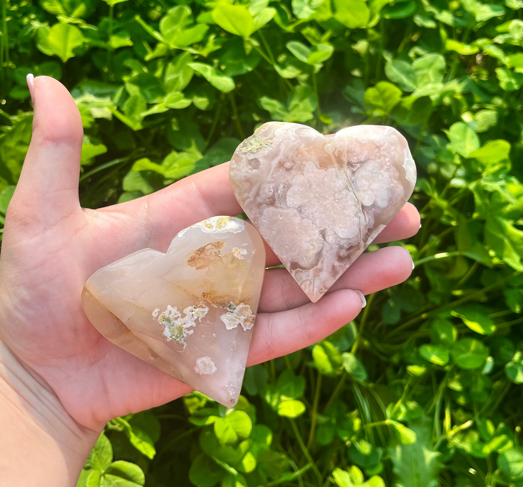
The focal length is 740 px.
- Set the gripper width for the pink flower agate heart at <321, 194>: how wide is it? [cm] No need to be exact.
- ~7cm
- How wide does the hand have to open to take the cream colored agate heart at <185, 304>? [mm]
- ~68mm
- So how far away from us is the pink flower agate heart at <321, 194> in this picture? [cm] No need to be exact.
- ~30cm
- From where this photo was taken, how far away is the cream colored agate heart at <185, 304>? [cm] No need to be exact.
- ~30cm
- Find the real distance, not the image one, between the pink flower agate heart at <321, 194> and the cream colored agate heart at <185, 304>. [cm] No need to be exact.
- ~7cm
